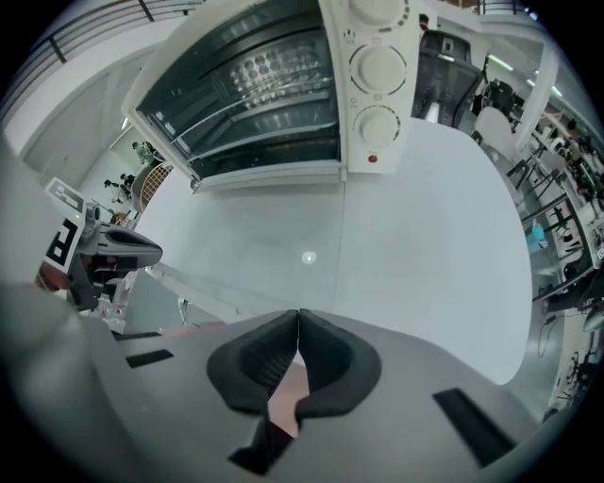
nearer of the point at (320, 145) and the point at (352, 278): The point at (352, 278)
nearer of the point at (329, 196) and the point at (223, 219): The point at (329, 196)
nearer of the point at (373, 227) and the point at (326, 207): The point at (373, 227)
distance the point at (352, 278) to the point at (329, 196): 5 in
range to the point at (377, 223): 7 in
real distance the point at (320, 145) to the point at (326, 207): 5 in
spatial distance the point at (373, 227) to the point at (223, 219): 11 in
